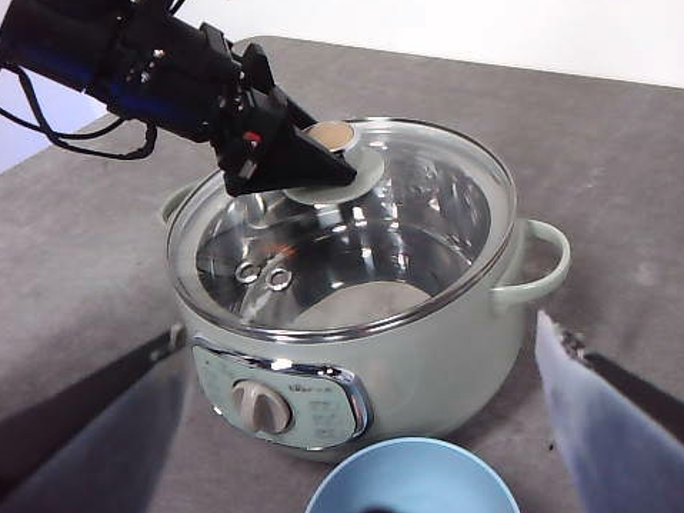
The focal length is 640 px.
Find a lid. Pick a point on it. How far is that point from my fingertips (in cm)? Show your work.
Where the fingertips would meet: at (367, 344), depth ≈ 13.4 cm
Lid: at (304, 263), depth ≈ 51.9 cm
Ahead = object depth − fingertip depth = 51.9 − 13.4 = 38.5 cm
Right of the fingertips ≈ -5.1 cm
Down from the fingertips ≈ 1.0 cm
Distance = √(ahead² + right² + down²) = √(38.5² + (-5.1)² + 1.0²) = 38.8 cm
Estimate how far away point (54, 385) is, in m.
0.54
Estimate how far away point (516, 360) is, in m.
0.49
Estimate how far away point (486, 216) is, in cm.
43.4
